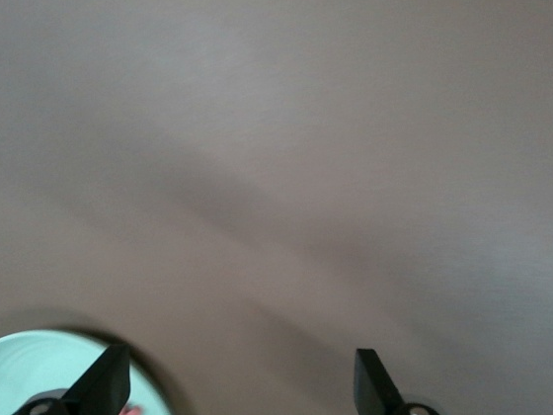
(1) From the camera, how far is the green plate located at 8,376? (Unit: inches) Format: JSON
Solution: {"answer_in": 12}
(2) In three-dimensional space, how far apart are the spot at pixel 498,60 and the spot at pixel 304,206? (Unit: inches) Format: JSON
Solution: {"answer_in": 6}
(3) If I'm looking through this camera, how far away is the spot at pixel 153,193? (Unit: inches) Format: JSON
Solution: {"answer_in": 11}
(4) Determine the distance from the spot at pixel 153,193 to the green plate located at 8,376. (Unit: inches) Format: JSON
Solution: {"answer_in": 8}
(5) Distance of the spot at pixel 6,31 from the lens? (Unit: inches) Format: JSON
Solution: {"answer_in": 11}
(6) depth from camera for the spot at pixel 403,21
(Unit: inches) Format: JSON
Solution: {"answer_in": 10}
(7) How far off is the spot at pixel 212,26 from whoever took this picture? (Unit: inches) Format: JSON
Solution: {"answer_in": 10}
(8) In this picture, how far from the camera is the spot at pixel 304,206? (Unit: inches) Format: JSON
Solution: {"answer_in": 10}
